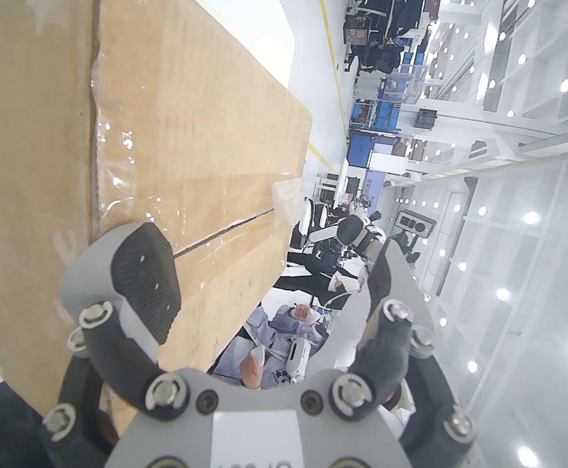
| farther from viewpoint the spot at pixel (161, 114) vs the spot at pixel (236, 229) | spot at pixel (236, 229) |
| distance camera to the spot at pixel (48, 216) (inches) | 3.3 |
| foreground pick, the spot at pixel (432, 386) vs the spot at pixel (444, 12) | spot at pixel (432, 386) |
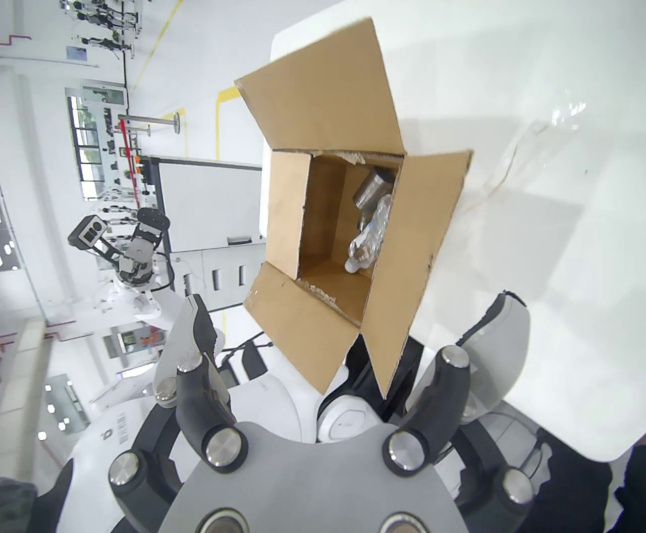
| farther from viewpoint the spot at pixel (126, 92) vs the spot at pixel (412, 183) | spot at pixel (126, 92) |
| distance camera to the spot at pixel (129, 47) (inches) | 140.7 |
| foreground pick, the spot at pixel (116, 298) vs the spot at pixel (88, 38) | spot at pixel (116, 298) |
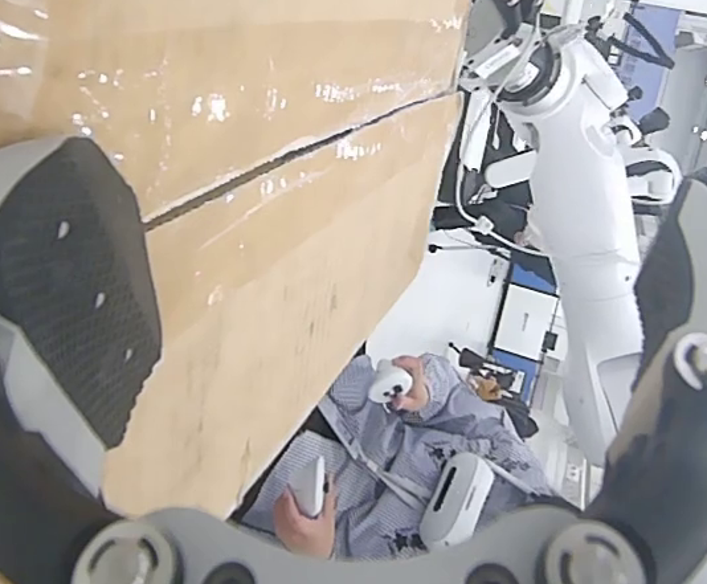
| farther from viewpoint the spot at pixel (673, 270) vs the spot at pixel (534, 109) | spot at pixel (534, 109) |
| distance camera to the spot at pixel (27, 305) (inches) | 3.4 |
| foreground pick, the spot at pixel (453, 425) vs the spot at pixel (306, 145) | spot at pixel (306, 145) |
